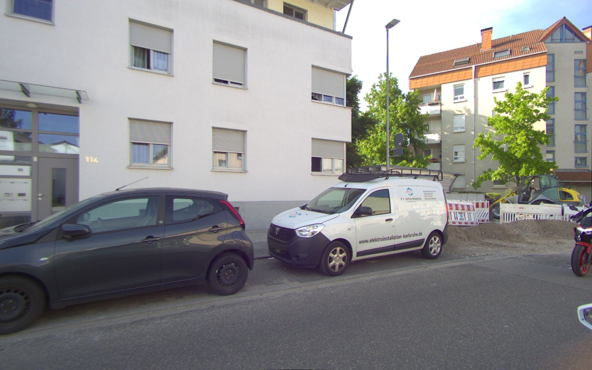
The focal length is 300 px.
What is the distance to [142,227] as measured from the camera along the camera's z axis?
3.76 metres

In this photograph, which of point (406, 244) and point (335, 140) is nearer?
point (406, 244)

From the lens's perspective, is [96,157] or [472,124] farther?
[472,124]

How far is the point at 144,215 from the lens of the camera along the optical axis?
168 inches

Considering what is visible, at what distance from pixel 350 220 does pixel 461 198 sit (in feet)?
32.5

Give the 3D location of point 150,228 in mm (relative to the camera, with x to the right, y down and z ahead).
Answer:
(-1841, 487, 3766)

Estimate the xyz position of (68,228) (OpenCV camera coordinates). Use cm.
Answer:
(-248, 43, 329)

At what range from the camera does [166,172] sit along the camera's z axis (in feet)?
30.0

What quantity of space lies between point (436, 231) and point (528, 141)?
2338 centimetres

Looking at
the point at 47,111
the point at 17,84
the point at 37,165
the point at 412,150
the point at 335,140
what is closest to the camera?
the point at 17,84

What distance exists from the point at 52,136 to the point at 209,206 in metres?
8.34

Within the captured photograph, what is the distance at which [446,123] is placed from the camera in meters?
29.4

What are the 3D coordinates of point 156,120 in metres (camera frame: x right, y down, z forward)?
(-4.25, -1.94, 9.10)

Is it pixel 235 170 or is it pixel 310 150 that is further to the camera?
pixel 310 150

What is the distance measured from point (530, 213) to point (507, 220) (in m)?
1.31

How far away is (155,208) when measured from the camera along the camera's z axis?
3901 millimetres

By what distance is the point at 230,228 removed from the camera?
437cm

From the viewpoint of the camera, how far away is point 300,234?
17.4 feet

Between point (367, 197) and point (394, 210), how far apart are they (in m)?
0.62

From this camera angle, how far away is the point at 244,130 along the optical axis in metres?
10.4

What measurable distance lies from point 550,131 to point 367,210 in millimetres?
30741

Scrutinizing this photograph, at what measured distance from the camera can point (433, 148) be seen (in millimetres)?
31166

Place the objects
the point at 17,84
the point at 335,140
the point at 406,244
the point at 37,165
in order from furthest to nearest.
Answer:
1. the point at 335,140
2. the point at 37,165
3. the point at 17,84
4. the point at 406,244
